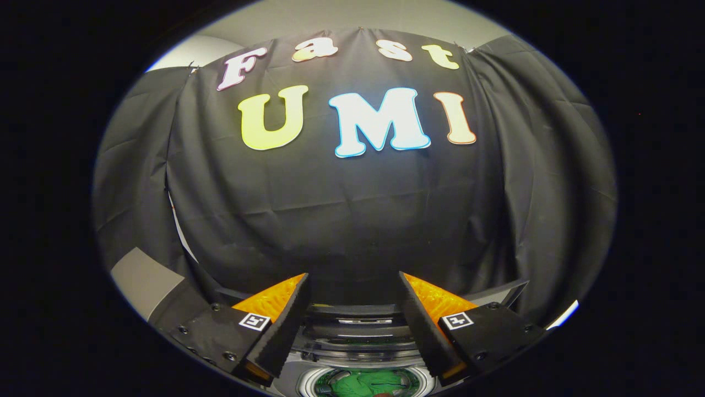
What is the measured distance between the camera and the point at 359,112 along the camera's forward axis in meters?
0.603

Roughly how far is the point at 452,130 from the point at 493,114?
277 mm

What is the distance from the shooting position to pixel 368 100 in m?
0.597

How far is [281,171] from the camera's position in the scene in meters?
0.650

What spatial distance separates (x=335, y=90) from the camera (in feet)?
1.934

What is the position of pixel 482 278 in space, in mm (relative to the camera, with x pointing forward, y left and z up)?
(748, -699, -459)

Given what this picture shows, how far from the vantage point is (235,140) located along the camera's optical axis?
60.1cm

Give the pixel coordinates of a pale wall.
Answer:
(341, 17)

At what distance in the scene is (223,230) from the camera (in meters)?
0.673

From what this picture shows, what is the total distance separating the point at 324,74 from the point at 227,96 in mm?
492

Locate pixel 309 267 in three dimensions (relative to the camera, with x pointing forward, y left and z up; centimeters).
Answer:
(73.1, 20.7, -30.9)

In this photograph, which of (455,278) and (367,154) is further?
(455,278)

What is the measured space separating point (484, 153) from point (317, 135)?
74.2cm

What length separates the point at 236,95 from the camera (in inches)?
21.38

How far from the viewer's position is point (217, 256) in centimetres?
68.0

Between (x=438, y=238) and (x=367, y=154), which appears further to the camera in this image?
(x=438, y=238)

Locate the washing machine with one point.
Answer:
(358, 336)

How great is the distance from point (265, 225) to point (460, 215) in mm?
855

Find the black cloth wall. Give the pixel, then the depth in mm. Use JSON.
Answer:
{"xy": [353, 209], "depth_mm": 680}
